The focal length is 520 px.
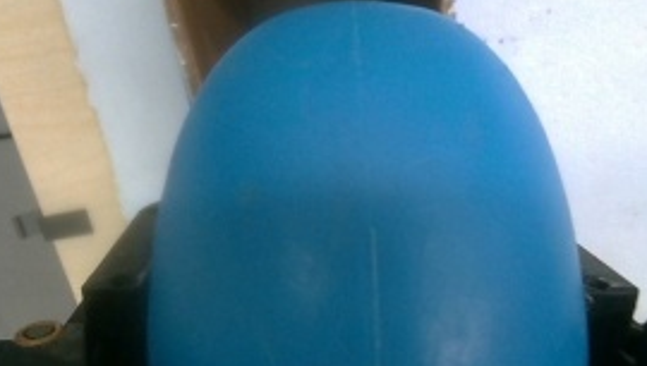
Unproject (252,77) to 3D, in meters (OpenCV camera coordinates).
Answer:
(-0.011, -0.016, 0.079)

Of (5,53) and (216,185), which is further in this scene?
(5,53)

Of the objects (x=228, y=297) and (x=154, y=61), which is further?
(x=154, y=61)

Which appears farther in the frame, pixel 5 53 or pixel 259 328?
pixel 5 53

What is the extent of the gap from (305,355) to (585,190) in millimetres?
359

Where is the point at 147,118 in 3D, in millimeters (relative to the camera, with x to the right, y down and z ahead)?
(-128, -47, 373)

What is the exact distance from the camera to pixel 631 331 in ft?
0.263

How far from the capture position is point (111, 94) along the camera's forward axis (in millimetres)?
370

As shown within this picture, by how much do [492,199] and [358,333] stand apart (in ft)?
0.083

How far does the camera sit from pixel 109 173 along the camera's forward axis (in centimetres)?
39.5

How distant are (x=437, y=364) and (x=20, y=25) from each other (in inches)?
16.12

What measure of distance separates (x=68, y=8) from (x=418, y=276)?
37.1 cm

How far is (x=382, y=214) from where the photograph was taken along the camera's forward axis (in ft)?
0.218

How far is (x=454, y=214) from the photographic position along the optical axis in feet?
0.222

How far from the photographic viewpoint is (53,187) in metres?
0.403

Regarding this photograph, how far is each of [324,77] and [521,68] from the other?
30.7 cm

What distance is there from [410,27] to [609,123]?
324 millimetres

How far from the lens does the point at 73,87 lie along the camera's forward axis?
1.240ft

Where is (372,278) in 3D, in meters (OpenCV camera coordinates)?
(0.006, 0.012, 0.064)

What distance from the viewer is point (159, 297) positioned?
71mm

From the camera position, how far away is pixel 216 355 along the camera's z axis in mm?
63
